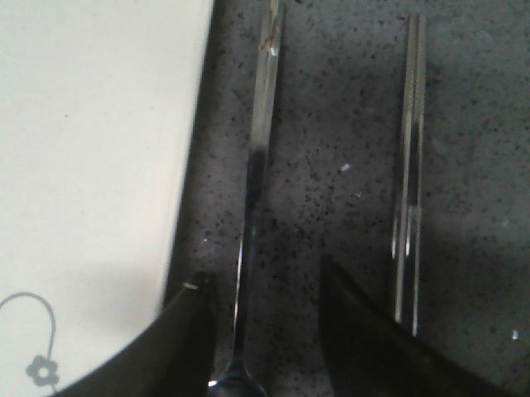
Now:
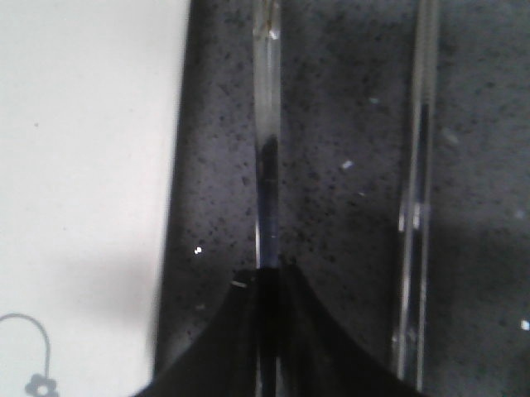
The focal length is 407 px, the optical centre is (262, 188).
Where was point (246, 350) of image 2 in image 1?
on the gripper
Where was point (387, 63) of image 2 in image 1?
[382, 79]
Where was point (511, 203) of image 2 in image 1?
[497, 211]
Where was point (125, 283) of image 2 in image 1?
[130, 269]
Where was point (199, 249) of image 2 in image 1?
[206, 240]
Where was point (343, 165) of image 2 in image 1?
[341, 168]
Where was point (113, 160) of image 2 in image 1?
[129, 152]
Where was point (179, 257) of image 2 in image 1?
[186, 247]
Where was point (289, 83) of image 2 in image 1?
[294, 92]
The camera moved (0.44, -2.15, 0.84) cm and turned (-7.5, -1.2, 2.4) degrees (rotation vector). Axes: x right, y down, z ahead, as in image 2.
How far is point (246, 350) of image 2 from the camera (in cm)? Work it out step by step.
Same point in image 1: it moves with the camera, so can't triangulate
Estimated depth ≈ 7.5 cm
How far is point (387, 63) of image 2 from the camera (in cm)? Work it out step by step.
Same point in image 1: (382, 79)
Lens distortion: small
Without the rotation = (382, 79) rotated by (7.5, 1.2, -2.4) degrees = (391, 13)
Parallax in y = 13 − 63 = -50 px
Pixels from centre = 13 − 188 = -175 px
Depth = (focal length × move down − pixels from centre × move ahead) ÷ parallax = (407 × (-2.15) − (-175) × 0.84) ÷ (-50) = (-875.05 − (-147)) ÷ (-50) = -728.05 ÷ (-50) = 14.6 cm
